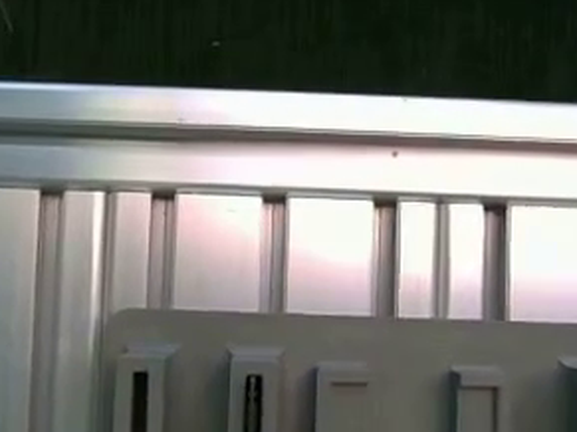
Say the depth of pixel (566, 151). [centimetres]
29.0 cm.
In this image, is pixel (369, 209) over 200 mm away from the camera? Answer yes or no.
Yes.
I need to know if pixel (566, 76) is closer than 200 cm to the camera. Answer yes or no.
Yes.
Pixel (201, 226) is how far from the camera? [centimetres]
27.9 cm.
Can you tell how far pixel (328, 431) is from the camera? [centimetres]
25.7 cm.
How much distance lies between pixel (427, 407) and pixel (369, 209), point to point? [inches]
2.8 in.
